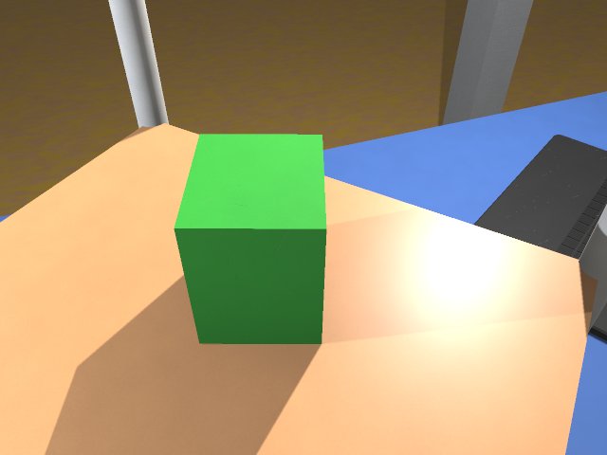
Ranking point x=507, y=107 and the block seen at x=255, y=238 by depth, the farther comes out as point x=507, y=107.
Of point x=335, y=401 and point x=444, y=241, the more distant from the viewpoint is point x=444, y=241.
The image puts point x=537, y=322 at a depth of 21.9 centimetres.
The z-distance from the camera to point x=549, y=220 is 69.1 centimetres.
In camera coordinates, point x=502, y=338 has a depth of 21.3 centimetres.
The distance from the camera to point x=61, y=358 is 20.6 centimetres.
